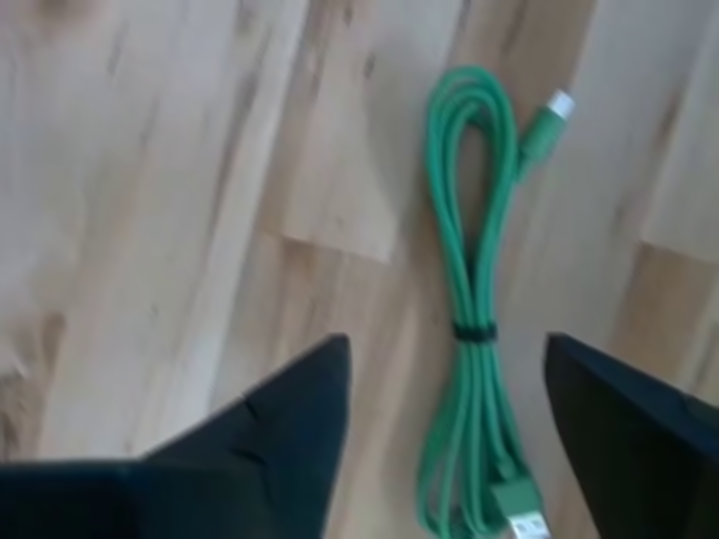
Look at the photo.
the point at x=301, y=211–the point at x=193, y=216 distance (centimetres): 3.2
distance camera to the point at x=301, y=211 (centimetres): 15.5
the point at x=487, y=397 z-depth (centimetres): 16.0
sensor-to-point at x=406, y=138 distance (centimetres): 15.5
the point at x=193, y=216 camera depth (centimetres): 15.1
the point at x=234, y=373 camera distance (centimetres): 16.0
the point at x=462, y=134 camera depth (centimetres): 15.5
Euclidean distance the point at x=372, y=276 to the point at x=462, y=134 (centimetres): 5.5
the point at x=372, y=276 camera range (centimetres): 16.0
